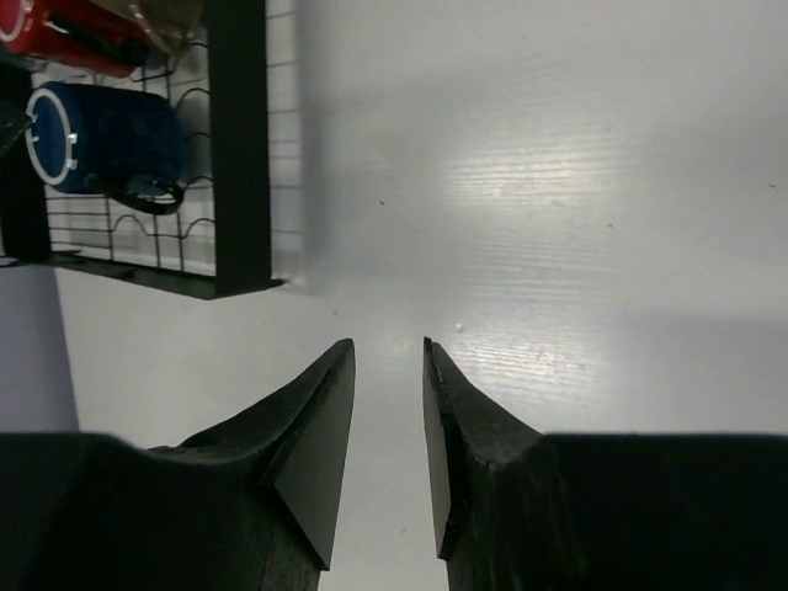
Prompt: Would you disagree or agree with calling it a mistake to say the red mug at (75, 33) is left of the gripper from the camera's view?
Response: disagree

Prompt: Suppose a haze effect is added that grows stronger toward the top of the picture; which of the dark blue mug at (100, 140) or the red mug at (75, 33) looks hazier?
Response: the red mug

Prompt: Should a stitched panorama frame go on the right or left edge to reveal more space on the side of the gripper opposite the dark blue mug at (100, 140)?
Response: right

